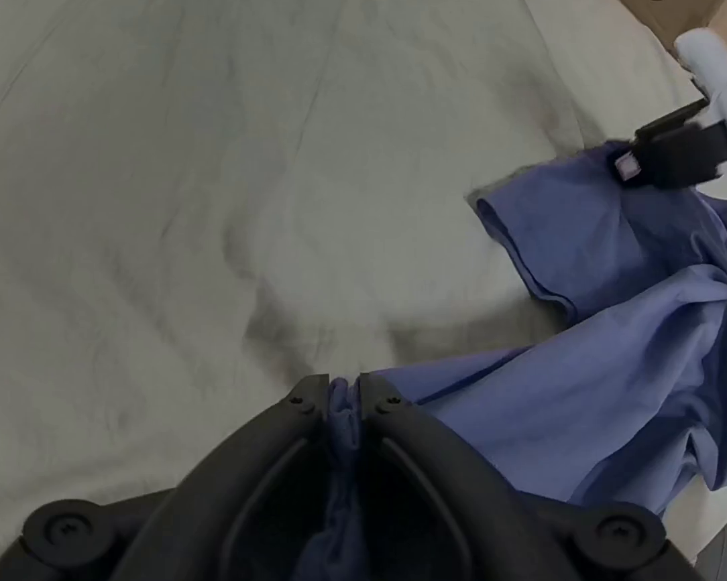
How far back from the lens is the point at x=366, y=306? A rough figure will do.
19 cm
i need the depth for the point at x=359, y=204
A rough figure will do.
21 cm
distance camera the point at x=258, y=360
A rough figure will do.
18 cm
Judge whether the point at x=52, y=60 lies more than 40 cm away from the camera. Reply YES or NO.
NO
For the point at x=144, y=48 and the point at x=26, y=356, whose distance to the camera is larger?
The point at x=144, y=48
